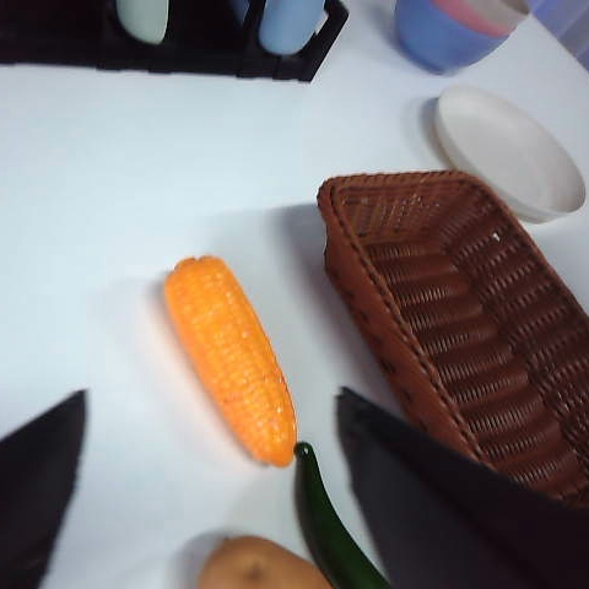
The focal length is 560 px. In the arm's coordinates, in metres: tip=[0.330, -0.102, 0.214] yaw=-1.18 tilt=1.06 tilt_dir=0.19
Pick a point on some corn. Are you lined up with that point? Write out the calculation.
Corn: at (228, 356)
Going straight down, the gripper lands at: (86, 579)
Gap right in the image ≈ 0.059 m
Gap up in the image ≈ 0.110 m
Image right, in the arm's axes = (cos(yaw), sin(yaw)) = (cos(-1.18), sin(-1.18)) = (0.381, -0.925)
Image up, in the arm's axes = (-sin(yaw), cos(yaw)) = (0.925, 0.381)
Move = gap right × image right + gap up × image up = 0.059 × (0.381, -0.925) + 0.110 × (0.925, 0.381) = (0.124, -0.013) m
Goal = tip + move = (0.330, -0.102) + (0.124, -0.013) = (0.454, -0.115) m
Distance to move = √(0.124² + (-0.013)²) = 0.125 m
Lined up (within 0.02 m)? 0.125 ≥ 0.02, so no
